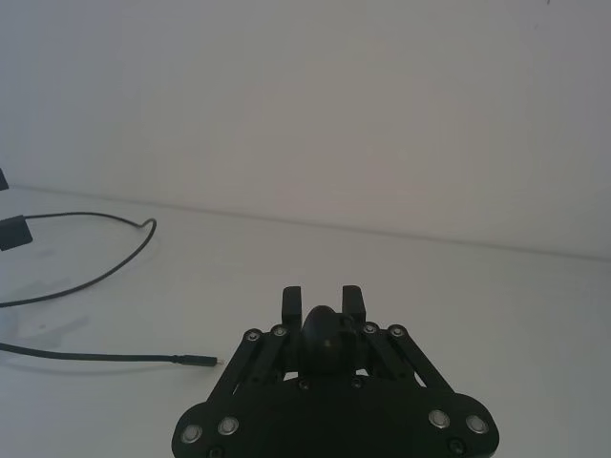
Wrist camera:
- camera to point <284, 279> distance pls
A rough figure will do.
- Point <284, 279> sits about 16 inches away.
- Depth ordering question: point <403, 114> in front of point <16, 306> relative to the camera? Return a boolean.
- false
- What's the distance from my viewpoint to point <263, 267>? A rough figure will do.
- Estimated at 17 inches.
